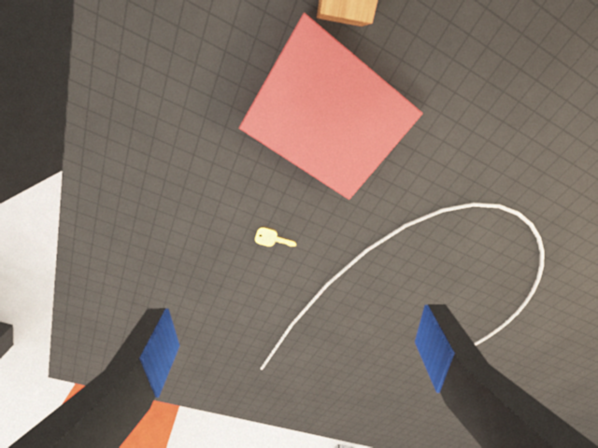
distance camera to the box @ (328,110): 0.227 metres
deeper object, point (533,223) vs point (379,124): point (533,223)
depth separation point (394,139) to the key @ (271,237): 0.070 metres
point (343,238) farther than point (369,91) by: 0.096 metres
true distance the box @ (328,110) to the key @ (271,237): 0.142 metres
measured depth of point (533,364): 0.441 metres
point (291,385) depth (from camera): 0.461 metres
3D dist point (533,223) to point (291,385): 0.396 metres
